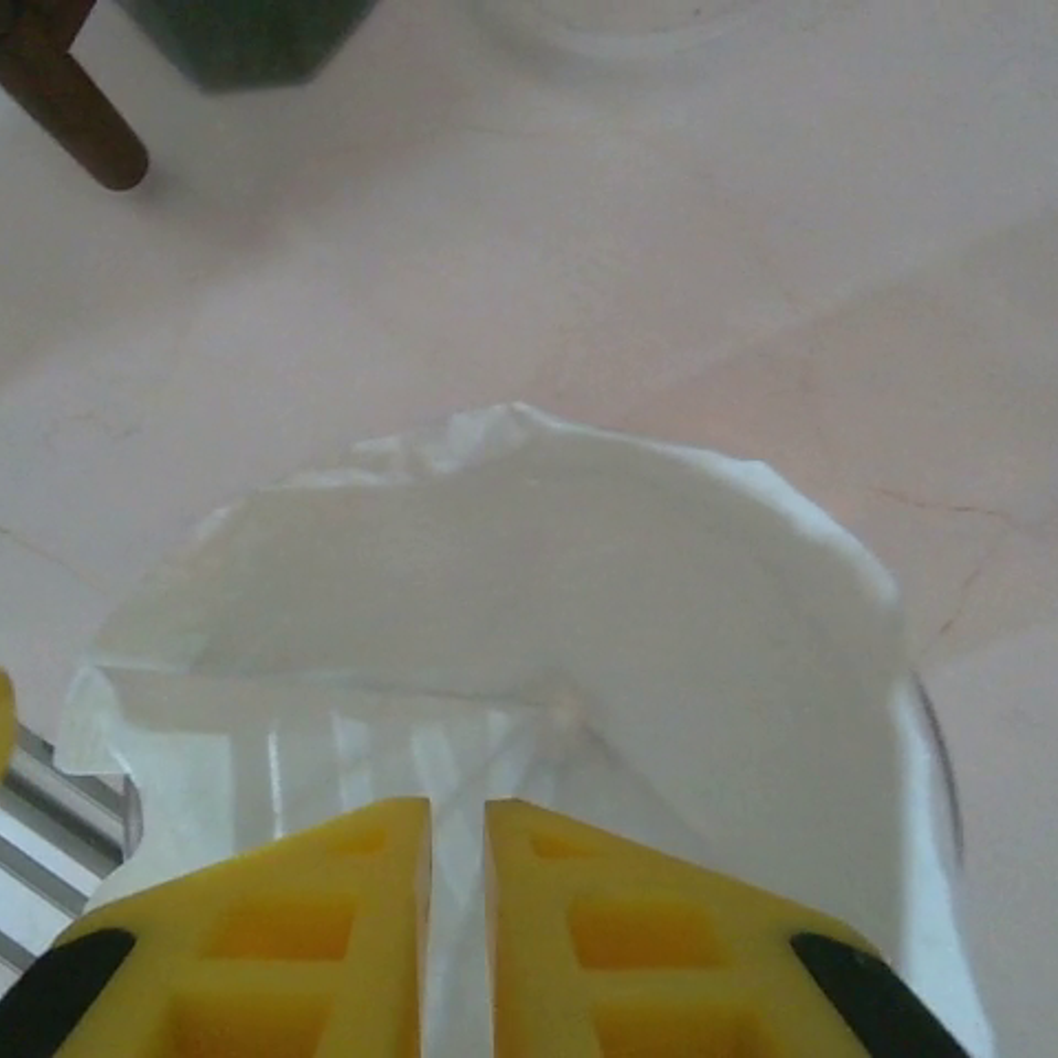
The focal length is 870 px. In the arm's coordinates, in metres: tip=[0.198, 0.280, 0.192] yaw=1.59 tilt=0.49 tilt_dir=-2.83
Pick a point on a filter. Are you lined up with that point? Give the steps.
Filter: at (627, 596)
Spot straight below the gripper: (542, 639)
Gap right in the picture ≈ 0.025 m
Gap up in the picture ≈ 0.014 m
Picture right, in the arm's axes = (cos(yaw), sin(yaw)) = (cos(1.59), sin(1.59)) = (-0.019, 1.000)
Picture up, in the arm's axes = (-sin(yaw), cos(yaw)) = (-1.000, -0.019)
Move = gap right · picture right + gap up · picture up = 0.025 · (-0.019, 1.000) + 0.014 · (-1.000, -0.019) = (-0.014, 0.025) m
Target = tip + move = (0.198, 0.280) + (-0.014, 0.025) = (0.184, 0.305) m
Distance to move = √((-0.014)² + 0.025²) = 0.029 m
Lined up (within 0.02 m)? 0.029 ≥ 0.02, so no
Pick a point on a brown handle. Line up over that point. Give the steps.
Brown handle: at (54, 91)
Spot straight below the gripper: (542, 639)
Gap right in the picture ≈ -0.123 m
Gap up in the picture ≈ 0.145 m
Picture right, in the arm's axes = (cos(yaw), sin(yaw)) = (cos(1.59), sin(1.59)) = (-0.019, 1.000)
Picture up, in the arm's axes = (-sin(yaw), cos(yaw)) = (-1.000, -0.019)
Move = gap right · picture right + gap up · picture up = -0.123 · (-0.019, 1.000) + 0.145 · (-1.000, -0.019) = (-0.143, -0.126) m
Target = tip + move = (0.198, 0.280) + (-0.143, -0.126) = (0.055, 0.154) m
Distance to move = √((-0.143)² + (-0.126)²) = 0.191 m
Lined up already (within 0.02 m)? 0.191 ≥ 0.02, so no
